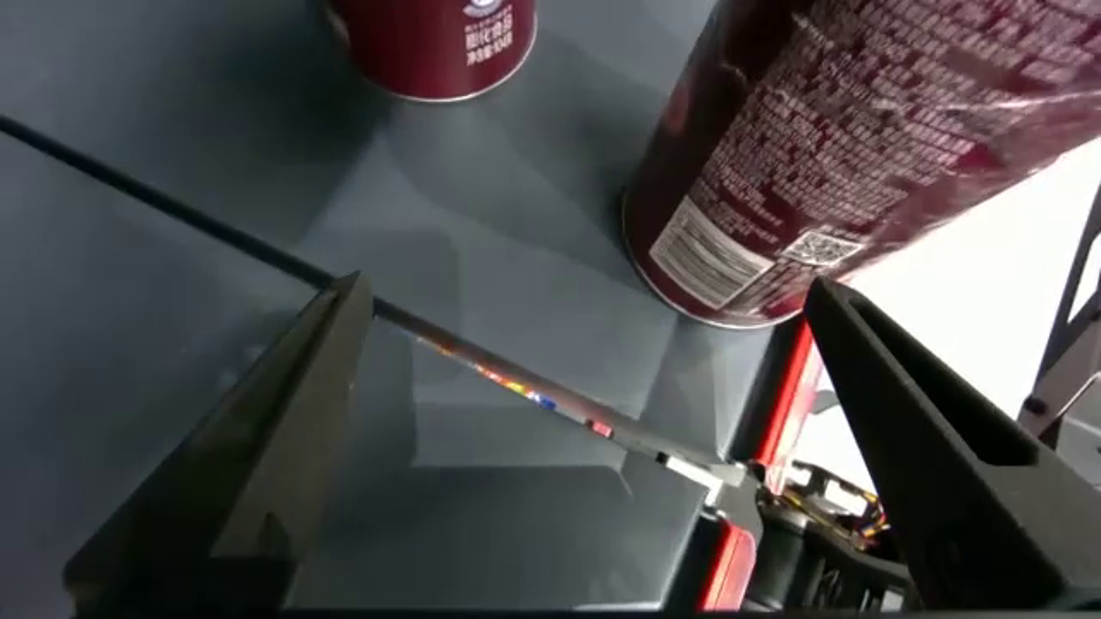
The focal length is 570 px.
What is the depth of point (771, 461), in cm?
16.4
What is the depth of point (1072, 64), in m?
0.07
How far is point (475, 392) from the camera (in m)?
0.16
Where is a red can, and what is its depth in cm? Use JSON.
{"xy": [437, 49], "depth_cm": 16.5}
